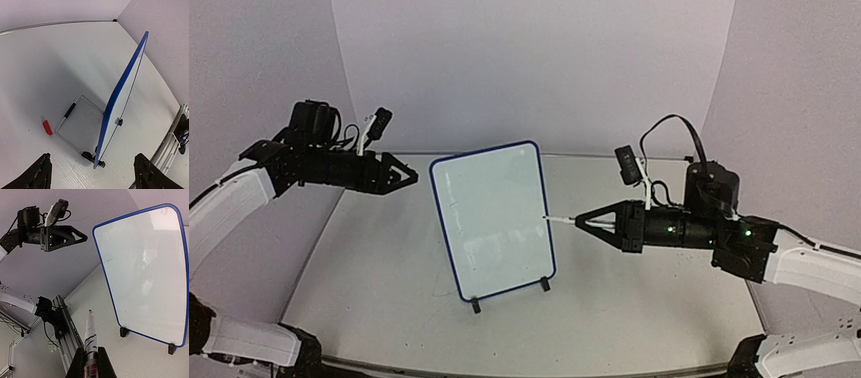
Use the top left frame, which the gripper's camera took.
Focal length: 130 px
Give the 3D distance separating pixel (67, 47) and pixel (40, 86).
Answer: ~21.1 cm
Based on this photo, what's the distance between pixel (26, 54) and the red cap at (46, 127)?
Answer: ~26.3 cm
Check whether the distance from the camera to pixel (40, 48) exceeds 30 cm. (Y/N)
Answer: Y
distance from camera to the red cap at (46, 127)?
Answer: ~34.0 cm
